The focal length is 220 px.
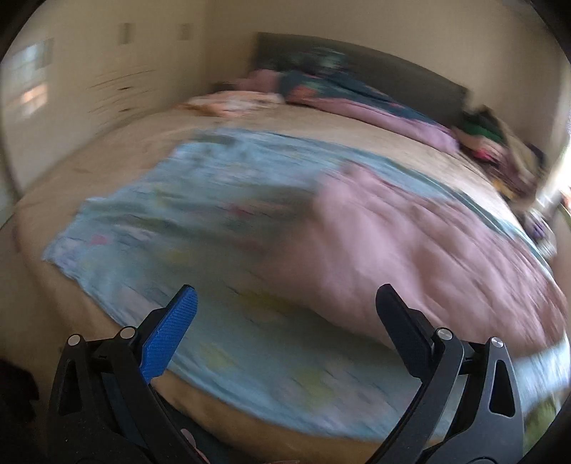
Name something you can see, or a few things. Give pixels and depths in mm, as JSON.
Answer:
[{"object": "bunched dark floral duvet", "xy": [339, 89], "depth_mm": 1105}, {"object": "pink quilted coat", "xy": [421, 250], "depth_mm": 193}, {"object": "light blue cartoon-print sheet", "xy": [200, 200], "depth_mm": 346}]

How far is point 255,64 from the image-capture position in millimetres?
1499

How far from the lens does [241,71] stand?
1.920 metres

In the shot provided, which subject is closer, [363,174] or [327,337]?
[327,337]

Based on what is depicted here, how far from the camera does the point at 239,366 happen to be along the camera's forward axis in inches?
6.77

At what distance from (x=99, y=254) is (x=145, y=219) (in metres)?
0.095

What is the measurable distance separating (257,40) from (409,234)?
225.5 centimetres

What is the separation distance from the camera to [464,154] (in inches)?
45.64

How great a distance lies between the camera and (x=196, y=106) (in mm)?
849

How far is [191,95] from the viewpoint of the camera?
6.711 ft

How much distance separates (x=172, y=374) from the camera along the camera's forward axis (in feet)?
0.494

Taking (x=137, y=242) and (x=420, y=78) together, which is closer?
(x=137, y=242)

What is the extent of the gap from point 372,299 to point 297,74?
57.69 inches

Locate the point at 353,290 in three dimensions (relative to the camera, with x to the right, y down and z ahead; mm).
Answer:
(48, 44, 145)

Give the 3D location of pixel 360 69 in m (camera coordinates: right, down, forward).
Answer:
(0.663, -1.385, 1.472)

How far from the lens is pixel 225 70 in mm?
1950

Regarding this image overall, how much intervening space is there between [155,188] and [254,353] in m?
0.338

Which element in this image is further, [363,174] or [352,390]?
[363,174]
